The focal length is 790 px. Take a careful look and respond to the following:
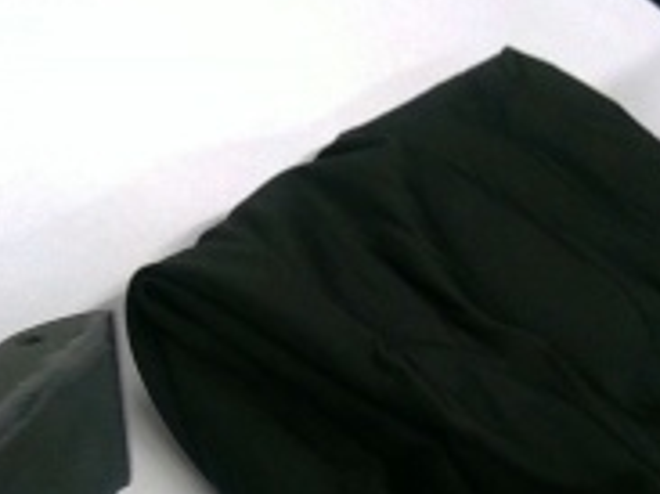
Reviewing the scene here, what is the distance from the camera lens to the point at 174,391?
0.443 ft

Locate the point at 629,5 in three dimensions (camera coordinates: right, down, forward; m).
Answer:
(0.156, -0.126, 0.401)

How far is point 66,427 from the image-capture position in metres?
0.08

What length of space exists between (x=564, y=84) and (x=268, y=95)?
11.2 centimetres

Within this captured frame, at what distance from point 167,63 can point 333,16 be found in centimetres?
7.6

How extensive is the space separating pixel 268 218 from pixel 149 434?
0.06 meters

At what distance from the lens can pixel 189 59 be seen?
0.704 feet

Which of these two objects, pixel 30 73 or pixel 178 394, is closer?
pixel 178 394

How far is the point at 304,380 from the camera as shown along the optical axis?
13.3cm

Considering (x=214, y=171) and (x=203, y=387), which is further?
(x=214, y=171)

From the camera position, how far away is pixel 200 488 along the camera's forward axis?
0.13m

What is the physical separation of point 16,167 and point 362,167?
77mm

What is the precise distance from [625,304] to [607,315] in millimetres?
10

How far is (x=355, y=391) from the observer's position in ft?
0.43

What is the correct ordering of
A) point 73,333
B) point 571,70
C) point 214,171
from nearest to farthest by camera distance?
point 73,333 → point 214,171 → point 571,70

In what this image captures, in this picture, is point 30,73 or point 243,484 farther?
point 30,73

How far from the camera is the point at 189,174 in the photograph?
0.18 meters

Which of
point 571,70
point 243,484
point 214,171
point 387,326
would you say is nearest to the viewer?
point 243,484

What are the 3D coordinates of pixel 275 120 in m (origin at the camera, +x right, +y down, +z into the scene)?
(-0.014, -0.033, 0.213)

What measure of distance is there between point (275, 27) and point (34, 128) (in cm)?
9.4

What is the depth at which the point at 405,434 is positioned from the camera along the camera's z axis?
133mm

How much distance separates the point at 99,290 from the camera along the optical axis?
0.15m

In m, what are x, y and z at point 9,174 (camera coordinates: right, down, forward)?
(-0.064, -0.014, 0.165)
